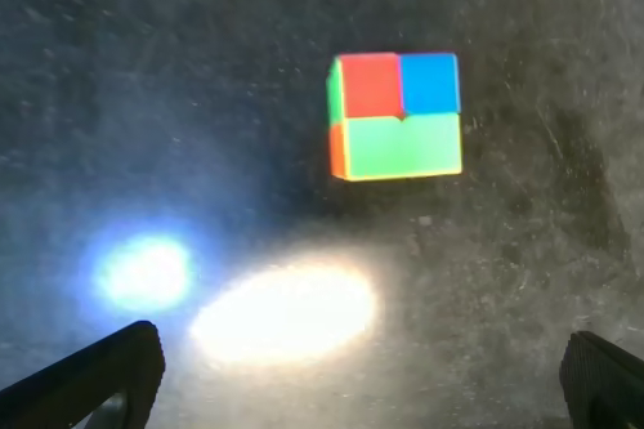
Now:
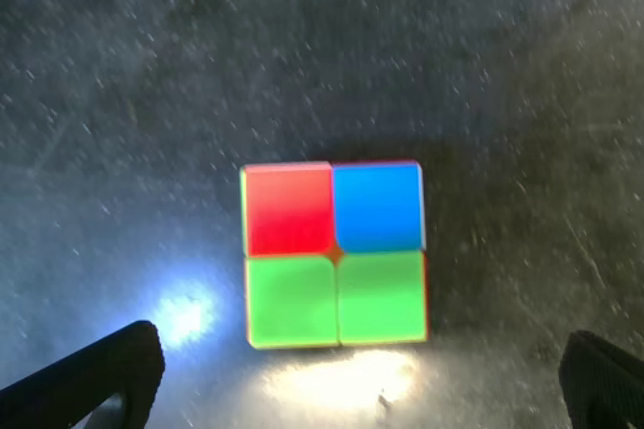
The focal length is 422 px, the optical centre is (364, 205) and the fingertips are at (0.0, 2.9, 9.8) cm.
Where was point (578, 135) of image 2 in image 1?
[546, 47]
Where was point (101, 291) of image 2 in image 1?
[198, 168]
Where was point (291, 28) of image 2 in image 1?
out of view
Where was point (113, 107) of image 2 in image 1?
[196, 22]
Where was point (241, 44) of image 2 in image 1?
out of view
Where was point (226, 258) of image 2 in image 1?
[295, 139]
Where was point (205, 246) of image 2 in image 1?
[278, 132]
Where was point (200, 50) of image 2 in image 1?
out of view
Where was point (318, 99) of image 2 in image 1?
[359, 18]
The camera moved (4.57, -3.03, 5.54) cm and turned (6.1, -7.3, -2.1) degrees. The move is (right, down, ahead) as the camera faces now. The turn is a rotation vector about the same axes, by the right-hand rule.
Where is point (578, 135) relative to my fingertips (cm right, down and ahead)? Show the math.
Match in image 1: (546, 47)
Lens distortion: small
Corrected for the turn = (546, 47) rotated by (-6.1, 7.3, 2.1) degrees = (611, 96)
Parallax in y = 96 − 135 = -39 px
Pixels from centre = 96 − 205 = -109 px
Depth = (focal length × move down − pixels from centre × move ahead) / parallax = (422 × (-3.03) − (-109) × 5.54) / (-39) = (-1278.66 − (-603.86)) / (-39) = -674.8 / (-39) = 17.3 cm
Right of the camera = (x − centre x) × depth / focal length = (578 − 364) × 17.3 / 422 = 8.8 cm
Down from the camera = (y − centre y) × depth / focal length = (135 − 205) × 17.3 / 422 = -2.9 cm
From the fingertips = (right, down, depth) − fingertips = (8.8, -2.9, 17.3) − (0.0, 2.9, 9.8) = (8.8, -5.8, 7.5) cm
Between the fingers? no
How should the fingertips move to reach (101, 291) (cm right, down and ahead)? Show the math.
Match in image 1: (198, 168)
Lens distortion: small
Corrected for the turn = (198, 168) rotated by (-6.1, 7.3, 2.1) degrees = (259, 209)
Parallax in x = 259 − 101 = 158 px
Pixels from centre = 259 − 364 = -105 px
Depth = (focal length × move right − pixels from centre × move ahead) / parallax = (422 × 4.57 − (-105) × 5.54) / 158 = (1928.54 − (-581.7)) / 158 = 2510.24 / 158 = 15.9 cm
Right of the camera = (x − centre x) × depth / focal length = (101 − 364) × 15.9 / 422 = -9.9 cm
Down from the camera = (y − centre y) × depth / focal length = (291 − 205) × 15.9 / 422 = 3.2 cm
From the fingertips = (right, down, depth) − fingertips = (-9.9, 3.2, 15.9) − (0.0, 2.9, 9.8) = (-9.9, 0.3, 6.1) cm
Between the fingers? no
